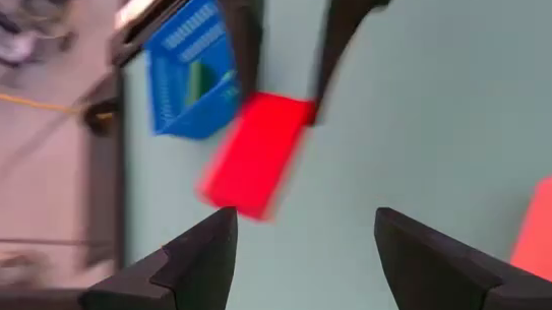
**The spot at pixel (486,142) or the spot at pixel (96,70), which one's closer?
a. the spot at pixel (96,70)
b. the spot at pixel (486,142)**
b.

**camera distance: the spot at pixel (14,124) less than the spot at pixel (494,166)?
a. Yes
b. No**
b.

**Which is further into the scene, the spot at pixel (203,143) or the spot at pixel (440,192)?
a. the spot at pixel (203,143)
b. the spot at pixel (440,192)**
a.

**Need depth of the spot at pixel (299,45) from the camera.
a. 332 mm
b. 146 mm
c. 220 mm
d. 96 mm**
a.

